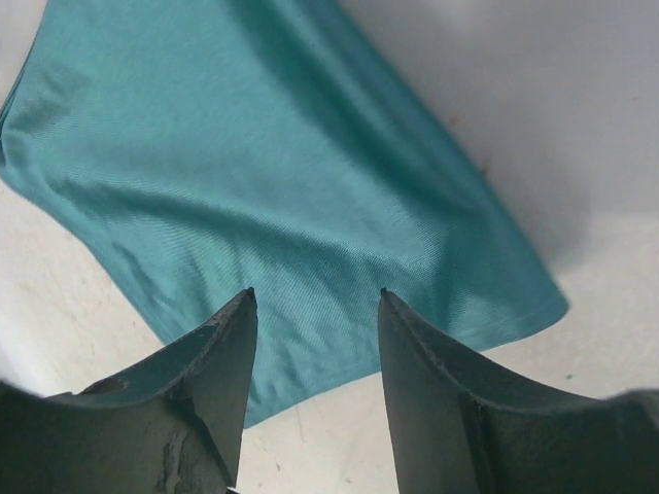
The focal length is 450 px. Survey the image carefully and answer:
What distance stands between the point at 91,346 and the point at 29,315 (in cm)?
8.9

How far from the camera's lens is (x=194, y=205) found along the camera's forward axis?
230 mm

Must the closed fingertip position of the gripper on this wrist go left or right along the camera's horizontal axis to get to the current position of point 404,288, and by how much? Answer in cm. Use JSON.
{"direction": "right", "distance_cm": 3.6}

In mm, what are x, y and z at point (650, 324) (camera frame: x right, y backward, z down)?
(109, -152, 27)

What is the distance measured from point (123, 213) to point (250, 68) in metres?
0.136

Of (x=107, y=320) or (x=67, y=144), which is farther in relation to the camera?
(x=107, y=320)

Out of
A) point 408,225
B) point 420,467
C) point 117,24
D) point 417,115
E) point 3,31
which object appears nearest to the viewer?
point 420,467

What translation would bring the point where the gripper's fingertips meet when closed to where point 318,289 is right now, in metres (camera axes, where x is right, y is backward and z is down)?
(-0.001, -0.065, 0.004)

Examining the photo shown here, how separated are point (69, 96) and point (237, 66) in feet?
0.397

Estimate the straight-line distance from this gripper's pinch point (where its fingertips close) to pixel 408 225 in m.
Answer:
0.051

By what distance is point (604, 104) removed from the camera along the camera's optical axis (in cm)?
13.0

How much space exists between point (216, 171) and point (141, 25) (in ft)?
0.235

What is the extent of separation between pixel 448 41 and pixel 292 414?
22.3 cm

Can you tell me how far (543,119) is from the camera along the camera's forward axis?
5.50 inches

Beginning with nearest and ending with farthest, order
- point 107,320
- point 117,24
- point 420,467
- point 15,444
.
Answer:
point 15,444 → point 420,467 → point 117,24 → point 107,320

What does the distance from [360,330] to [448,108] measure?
110 millimetres

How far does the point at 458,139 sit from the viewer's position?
0.154m

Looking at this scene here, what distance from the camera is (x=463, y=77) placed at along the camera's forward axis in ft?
0.476

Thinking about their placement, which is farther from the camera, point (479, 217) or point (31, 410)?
point (479, 217)

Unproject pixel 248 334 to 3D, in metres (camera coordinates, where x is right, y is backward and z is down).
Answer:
(-0.024, -0.129, 0.026)

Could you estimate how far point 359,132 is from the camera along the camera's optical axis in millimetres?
165

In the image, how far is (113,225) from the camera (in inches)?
10.78

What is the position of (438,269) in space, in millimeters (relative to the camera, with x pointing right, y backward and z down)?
(43, -178, 9)

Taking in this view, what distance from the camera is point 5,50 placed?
250 mm

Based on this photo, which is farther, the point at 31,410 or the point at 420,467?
the point at 420,467

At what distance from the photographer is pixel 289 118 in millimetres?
178

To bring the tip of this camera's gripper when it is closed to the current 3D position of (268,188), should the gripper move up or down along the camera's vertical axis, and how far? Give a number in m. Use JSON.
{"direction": "up", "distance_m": 0.043}
